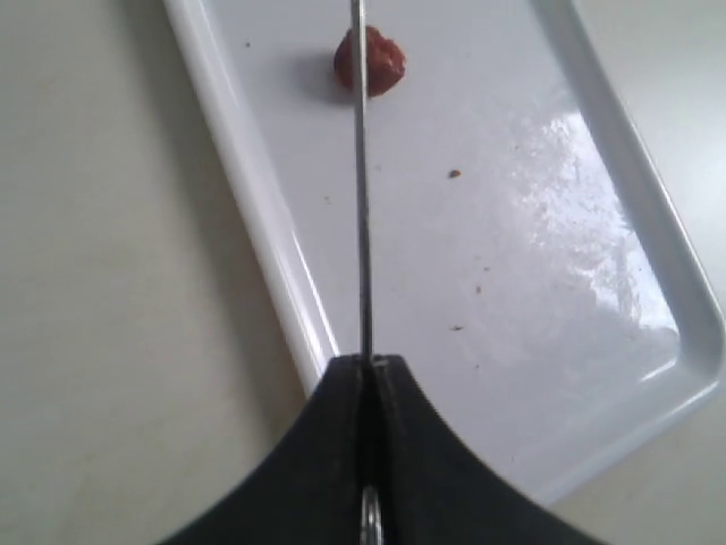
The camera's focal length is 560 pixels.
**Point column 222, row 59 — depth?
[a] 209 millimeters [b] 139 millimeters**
a

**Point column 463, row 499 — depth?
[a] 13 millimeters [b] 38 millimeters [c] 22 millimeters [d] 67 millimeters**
d

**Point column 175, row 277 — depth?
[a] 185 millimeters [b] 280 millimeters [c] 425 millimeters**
a

